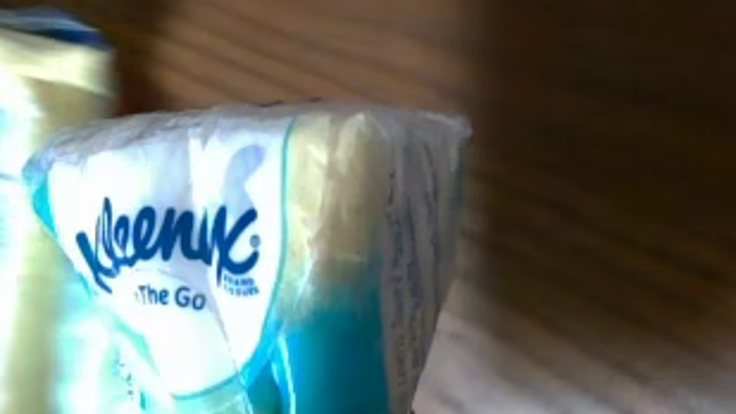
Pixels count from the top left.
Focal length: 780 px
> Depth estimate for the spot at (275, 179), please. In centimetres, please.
7.0 cm
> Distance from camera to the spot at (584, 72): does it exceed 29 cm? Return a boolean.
False
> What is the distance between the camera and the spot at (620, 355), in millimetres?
123 mm
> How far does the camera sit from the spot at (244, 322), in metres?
0.072 m
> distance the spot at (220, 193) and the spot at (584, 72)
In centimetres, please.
6.9 cm
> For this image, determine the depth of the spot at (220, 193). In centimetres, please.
7.3 cm
